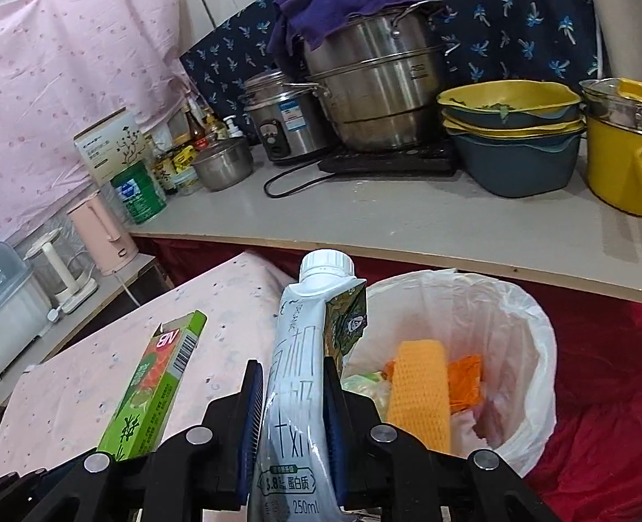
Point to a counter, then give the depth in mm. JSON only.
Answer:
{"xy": [399, 226], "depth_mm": 462}

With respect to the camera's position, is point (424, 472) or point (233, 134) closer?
point (424, 472)

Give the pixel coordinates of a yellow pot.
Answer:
(628, 160)

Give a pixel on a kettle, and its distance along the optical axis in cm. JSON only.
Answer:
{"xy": [104, 237], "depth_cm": 84.7}

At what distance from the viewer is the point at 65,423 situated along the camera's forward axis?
0.370 metres

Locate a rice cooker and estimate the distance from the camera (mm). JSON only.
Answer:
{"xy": [284, 117], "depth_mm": 786}

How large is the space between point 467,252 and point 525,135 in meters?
0.176

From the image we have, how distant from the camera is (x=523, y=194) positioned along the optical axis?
423mm

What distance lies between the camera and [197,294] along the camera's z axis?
21.40 inches

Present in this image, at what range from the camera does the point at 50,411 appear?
1.320ft

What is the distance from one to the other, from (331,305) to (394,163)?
49.8 centimetres

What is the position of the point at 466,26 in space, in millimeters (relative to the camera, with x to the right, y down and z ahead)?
(375, -591, 642)

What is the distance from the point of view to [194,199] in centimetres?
96.1

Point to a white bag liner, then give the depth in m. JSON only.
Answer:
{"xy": [507, 314], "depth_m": 0.302}

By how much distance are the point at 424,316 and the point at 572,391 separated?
15.29 inches

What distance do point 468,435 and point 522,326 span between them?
139mm

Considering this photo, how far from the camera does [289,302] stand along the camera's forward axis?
0.139 metres

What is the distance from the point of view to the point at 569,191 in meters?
0.406

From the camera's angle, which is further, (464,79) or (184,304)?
(464,79)

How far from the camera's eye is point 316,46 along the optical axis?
46.2 cm

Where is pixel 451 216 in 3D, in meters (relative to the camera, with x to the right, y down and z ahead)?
(0.182, -0.064, 0.446)

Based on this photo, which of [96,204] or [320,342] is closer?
[320,342]

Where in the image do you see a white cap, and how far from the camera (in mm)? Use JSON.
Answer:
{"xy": [327, 265], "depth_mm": 162}
